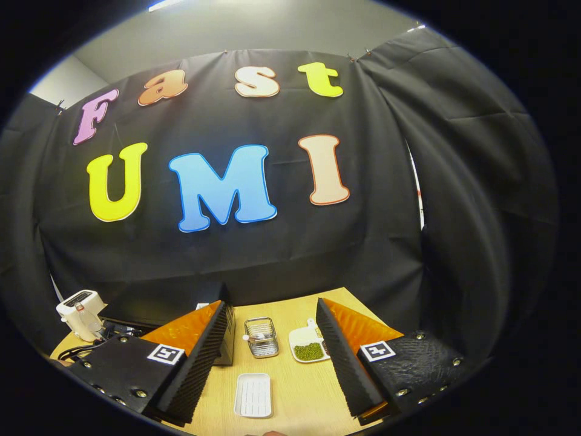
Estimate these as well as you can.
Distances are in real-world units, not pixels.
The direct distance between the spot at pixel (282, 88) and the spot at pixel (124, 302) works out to 39.9 inches.
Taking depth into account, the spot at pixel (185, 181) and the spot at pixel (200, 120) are 10.6 inches apart.
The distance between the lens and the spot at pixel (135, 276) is 20.3 inches.
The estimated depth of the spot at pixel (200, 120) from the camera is 22.1 inches.
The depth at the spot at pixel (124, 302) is 13.1 inches.
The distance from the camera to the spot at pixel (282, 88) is 24.7 inches.
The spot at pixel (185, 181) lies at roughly 22.3 inches from the camera.
